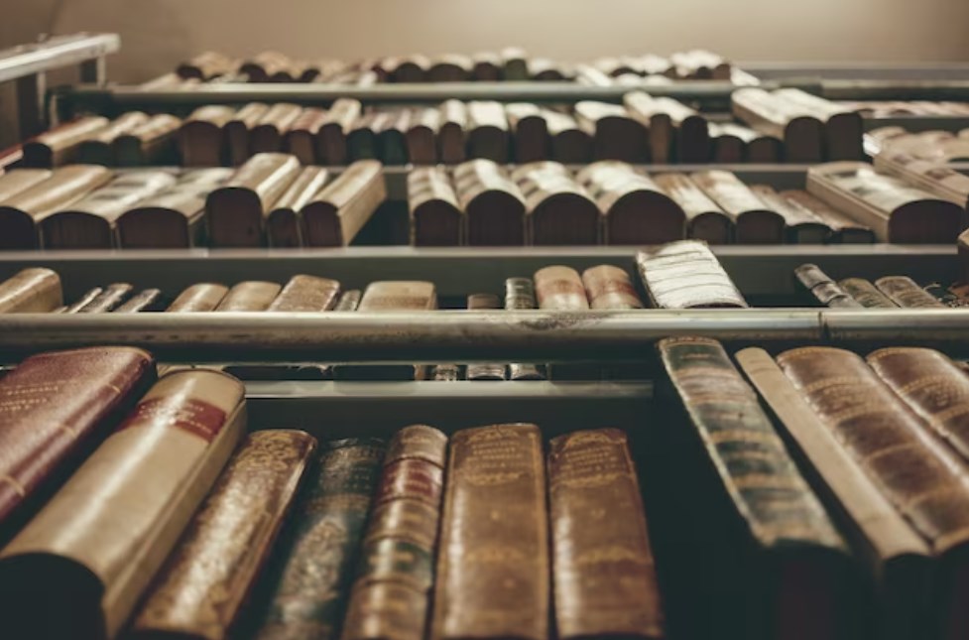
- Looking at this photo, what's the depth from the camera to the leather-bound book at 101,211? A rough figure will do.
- about 130 cm
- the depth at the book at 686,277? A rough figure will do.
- about 108 cm
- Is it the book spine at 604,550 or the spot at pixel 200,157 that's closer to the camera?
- the book spine at 604,550
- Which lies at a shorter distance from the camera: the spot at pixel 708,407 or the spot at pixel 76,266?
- the spot at pixel 708,407
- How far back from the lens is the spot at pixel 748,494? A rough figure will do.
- about 78 cm
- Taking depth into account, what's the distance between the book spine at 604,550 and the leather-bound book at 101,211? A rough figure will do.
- about 66 cm
